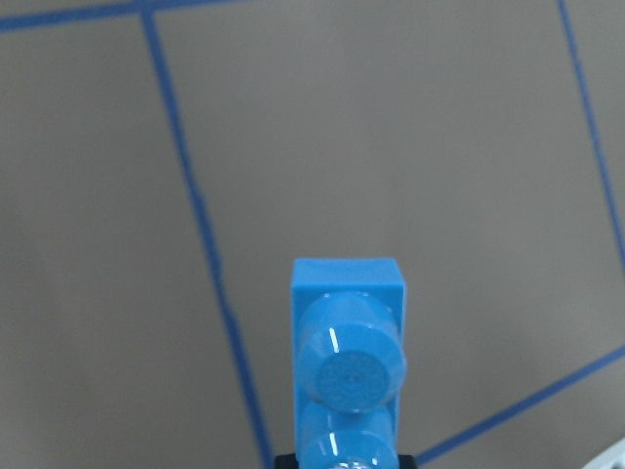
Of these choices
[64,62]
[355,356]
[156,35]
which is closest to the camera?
[355,356]

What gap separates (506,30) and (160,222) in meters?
0.372

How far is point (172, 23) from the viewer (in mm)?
339

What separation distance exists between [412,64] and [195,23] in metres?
0.188

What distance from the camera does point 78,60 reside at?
317 millimetres

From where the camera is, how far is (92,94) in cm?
31.9

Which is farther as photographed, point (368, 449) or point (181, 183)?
point (181, 183)

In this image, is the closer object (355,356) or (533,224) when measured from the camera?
(355,356)

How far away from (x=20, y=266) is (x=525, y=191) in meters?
0.425

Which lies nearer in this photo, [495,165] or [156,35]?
[156,35]

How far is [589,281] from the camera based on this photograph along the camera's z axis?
45.5cm

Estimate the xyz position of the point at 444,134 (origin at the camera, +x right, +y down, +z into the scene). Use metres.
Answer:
(0.119, -0.093, 0.411)

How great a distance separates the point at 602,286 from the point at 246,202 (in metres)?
0.370

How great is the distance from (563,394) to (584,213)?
179 mm

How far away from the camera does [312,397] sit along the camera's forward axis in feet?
0.421

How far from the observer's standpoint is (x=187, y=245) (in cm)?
33.3

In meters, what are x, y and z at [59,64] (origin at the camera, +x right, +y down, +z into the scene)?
(-0.176, -0.119, 0.313)

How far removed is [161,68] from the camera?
33.5cm

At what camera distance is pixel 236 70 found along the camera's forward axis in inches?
13.90

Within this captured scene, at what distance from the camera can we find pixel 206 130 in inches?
13.50

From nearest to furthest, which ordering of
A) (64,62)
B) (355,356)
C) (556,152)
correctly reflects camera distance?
1. (355,356)
2. (64,62)
3. (556,152)

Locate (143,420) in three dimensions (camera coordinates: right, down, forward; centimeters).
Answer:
(-11.9, 12.8, 31.7)

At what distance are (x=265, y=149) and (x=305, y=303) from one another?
0.776 feet
